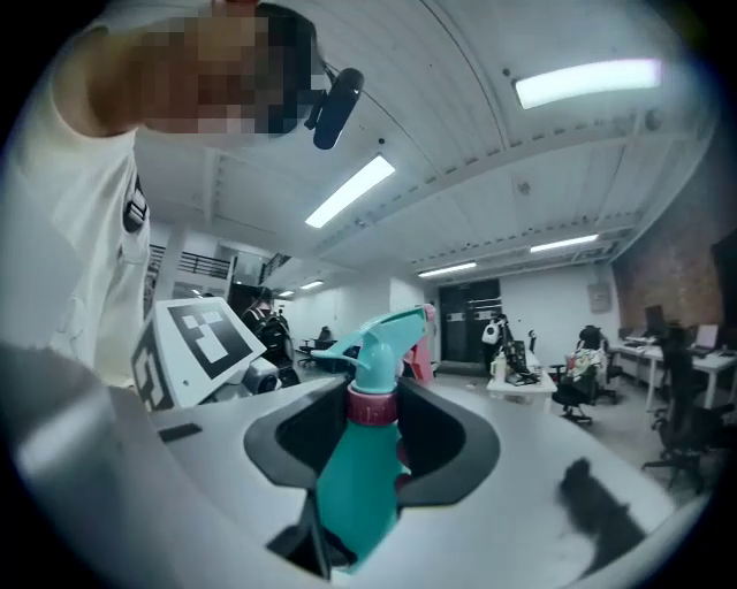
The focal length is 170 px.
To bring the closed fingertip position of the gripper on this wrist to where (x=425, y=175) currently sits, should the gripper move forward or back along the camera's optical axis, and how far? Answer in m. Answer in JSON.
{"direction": "forward", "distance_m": 1.621}

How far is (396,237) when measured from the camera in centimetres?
313.4

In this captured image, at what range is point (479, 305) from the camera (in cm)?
461.6

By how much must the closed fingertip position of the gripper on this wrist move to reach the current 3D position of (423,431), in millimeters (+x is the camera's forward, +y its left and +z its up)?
(-35, -32, -15)

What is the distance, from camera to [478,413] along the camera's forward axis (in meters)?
0.056

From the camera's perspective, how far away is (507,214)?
2.179 meters

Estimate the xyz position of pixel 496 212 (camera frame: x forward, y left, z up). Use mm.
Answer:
(2175, -1895, 1272)

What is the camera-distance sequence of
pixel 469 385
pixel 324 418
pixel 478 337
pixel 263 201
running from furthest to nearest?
pixel 478 337 > pixel 469 385 > pixel 263 201 > pixel 324 418

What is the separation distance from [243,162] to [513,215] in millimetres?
3751

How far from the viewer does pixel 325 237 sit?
3.119 meters

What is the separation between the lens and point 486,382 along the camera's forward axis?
3538 millimetres

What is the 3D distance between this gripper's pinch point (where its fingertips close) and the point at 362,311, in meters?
4.002

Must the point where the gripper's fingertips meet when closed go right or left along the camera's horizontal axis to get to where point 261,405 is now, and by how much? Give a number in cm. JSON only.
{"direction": "left", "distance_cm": 4.0}

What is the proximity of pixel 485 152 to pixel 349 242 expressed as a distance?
2.333 metres

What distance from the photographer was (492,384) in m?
1.361

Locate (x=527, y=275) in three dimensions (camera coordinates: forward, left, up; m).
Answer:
(3.723, -4.148, 0.531)

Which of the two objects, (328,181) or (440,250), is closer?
(328,181)

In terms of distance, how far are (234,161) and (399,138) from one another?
5.921 feet

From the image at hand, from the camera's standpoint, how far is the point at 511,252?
10.849 feet

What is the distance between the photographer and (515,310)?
3893 mm

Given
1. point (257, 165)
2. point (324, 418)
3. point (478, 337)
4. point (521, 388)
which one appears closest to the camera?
point (324, 418)

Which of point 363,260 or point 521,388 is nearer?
point 521,388

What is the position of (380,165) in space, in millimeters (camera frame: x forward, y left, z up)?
(1187, -62, 1034)

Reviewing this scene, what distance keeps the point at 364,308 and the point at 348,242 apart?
170.5 cm

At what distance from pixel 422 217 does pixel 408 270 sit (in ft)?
6.044

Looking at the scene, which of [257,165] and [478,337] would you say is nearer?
[257,165]

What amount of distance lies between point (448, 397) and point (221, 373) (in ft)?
0.422
